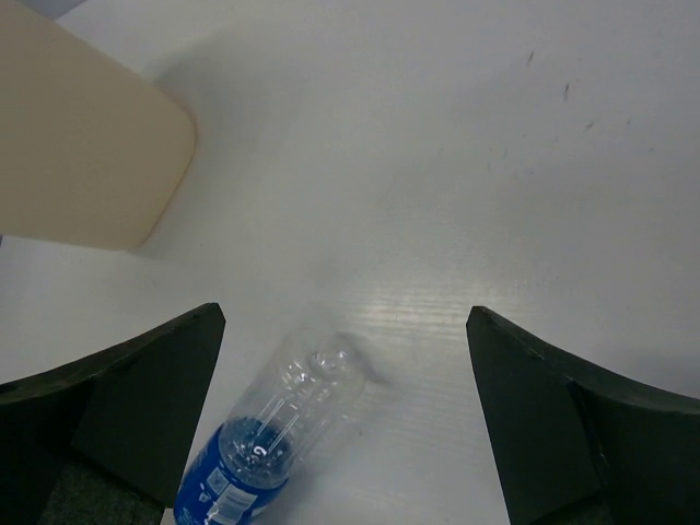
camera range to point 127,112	38.9 centimeters
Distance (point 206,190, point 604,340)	37.5 centimeters
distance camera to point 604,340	23.5 centimeters
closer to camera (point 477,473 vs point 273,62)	point 477,473
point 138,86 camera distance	40.2 centimeters
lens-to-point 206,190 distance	43.9 centimeters
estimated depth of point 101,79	36.6 centimeters
